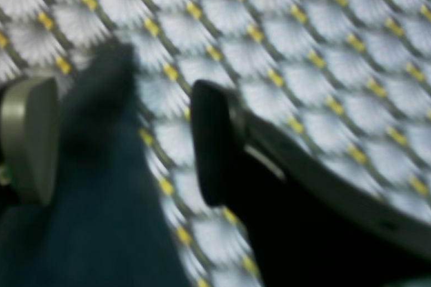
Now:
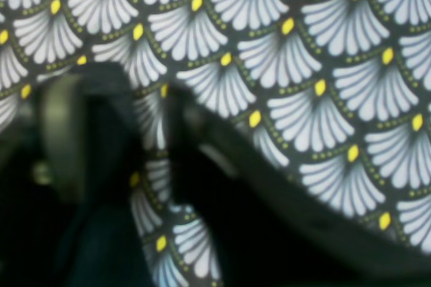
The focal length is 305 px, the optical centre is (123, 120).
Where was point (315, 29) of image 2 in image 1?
[276, 38]
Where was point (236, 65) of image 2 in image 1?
[222, 59]
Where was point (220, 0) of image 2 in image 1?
[213, 12]
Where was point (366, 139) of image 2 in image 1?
[305, 115]
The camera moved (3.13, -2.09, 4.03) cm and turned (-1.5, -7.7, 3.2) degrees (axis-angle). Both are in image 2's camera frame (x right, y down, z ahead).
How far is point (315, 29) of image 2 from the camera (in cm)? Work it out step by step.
In image 1: (276, 38)
Lens distortion: small
Without the rotation = (276, 38) rotated by (1.5, 7.7, -3.2) degrees = (327, 12)
Shift in y = 12 - 29 = -17 px
Pixels from centre = 12 - 120 = -108 px
Depth = (focal length × move down - pixels from centre × move ahead) / shift = (305 × (-2.09) - (-108) × 4.03) / (-17) = (-637.45 - (-435.24)) / (-17) = -202.21 / (-17) = 11.9 cm
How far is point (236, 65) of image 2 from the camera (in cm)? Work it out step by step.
In image 1: (222, 59)
Lens distortion: small
Without the rotation = (222, 59) rotated by (1.5, 7.7, -3.2) degrees = (266, 40)
Shift in x = 266 - 236 = 30 px
Pixels from centre = 266 - 123 = 143 px
Depth = (focal length × move right - pixels from centre × move ahead) / shift = (305 × 3.13 - 143 × 4.03) / 30 = (954.65 - 576.29) / 30 = 378.36 / 30 = 12.6 cm
